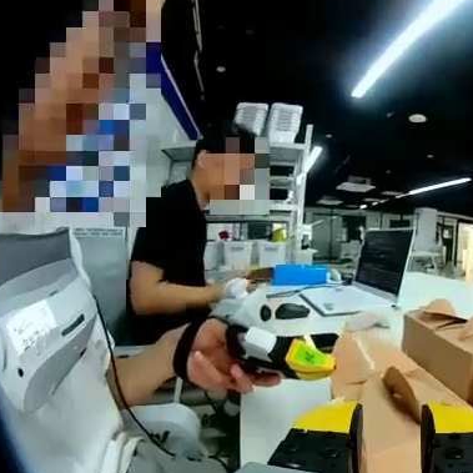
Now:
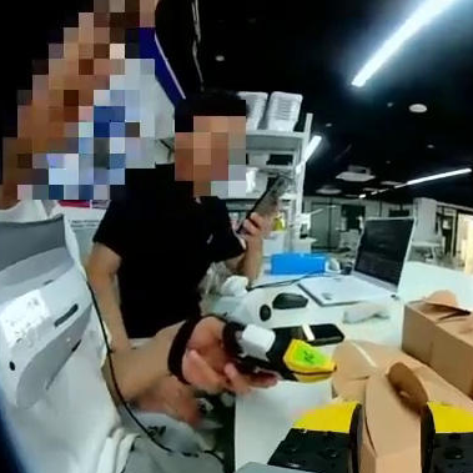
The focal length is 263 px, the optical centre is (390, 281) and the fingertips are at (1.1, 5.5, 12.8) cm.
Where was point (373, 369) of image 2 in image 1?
[371, 372]
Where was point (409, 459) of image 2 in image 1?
[409, 459]
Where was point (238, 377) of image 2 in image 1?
[244, 377]
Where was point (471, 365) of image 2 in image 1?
[467, 370]
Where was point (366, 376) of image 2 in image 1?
[362, 380]
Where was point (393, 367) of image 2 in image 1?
[388, 371]
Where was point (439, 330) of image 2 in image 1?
[437, 337]
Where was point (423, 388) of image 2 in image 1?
[413, 393]
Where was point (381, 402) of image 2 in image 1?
[375, 407]
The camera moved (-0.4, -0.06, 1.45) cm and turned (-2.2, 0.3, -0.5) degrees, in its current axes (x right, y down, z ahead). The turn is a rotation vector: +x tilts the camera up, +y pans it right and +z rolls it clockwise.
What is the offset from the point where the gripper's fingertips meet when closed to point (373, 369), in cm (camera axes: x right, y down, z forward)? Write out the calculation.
Match in image 1: (371, 372)
Lens distortion: small
With the camera's turn undone = (371, 372) rotated by (2.2, -0.3, 0.5) degrees = (369, 361)
Parallax in y = 361 - 369 = -8 px, too small to triangulate
Depth by eye ~ 23.5 cm
Right of the camera ~ -1.6 cm
Down from the camera ~ 8.2 cm
Offset = (right, down, depth) - fingertips = (-1.6, 8.2, 23.5) - (1.1, 5.5, 12.8) = (-2.7, 2.7, 10.7) cm
Would the fingertips close on that exact spot? no
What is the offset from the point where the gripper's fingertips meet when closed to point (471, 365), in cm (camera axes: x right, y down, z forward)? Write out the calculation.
Match in image 1: (467, 370)
Lens distortion: small
With the camera's turn undone = (467, 370) rotated by (2.2, -0.3, 0.5) degrees = (464, 359)
Parallax in x = 464 - 471 = -7 px, too small to triangulate
Depth by eye ~ 30.6 cm
Right of the camera ~ 10.0 cm
Down from the camera ~ 10.5 cm
Offset = (right, down, depth) - fingertips = (10.0, 10.5, 30.6) - (1.1, 5.5, 12.8) = (8.9, 5.0, 17.8) cm
Would the fingertips close on that exact spot? no
